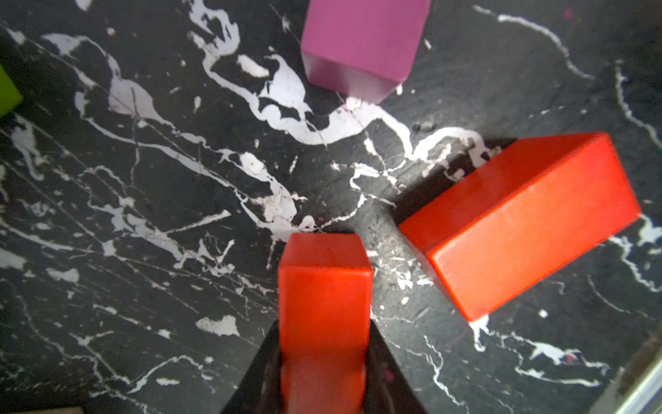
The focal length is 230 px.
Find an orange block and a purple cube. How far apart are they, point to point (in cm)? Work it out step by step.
Orange block: pixel (532, 210), depth ≈ 6.4 cm
Purple cube: pixel (362, 36), depth ≈ 5.6 cm
Difference in the image plane ≈ 6.3 cm
Depth difference = 6.4 − 5.6 = 0.8 cm
Distance = √(difference in the image plane² + depth difference²) = √(6.3² + 0.8²) = 6.4 cm
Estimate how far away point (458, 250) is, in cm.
6.7
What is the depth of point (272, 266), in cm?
9.9
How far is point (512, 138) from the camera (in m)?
0.089
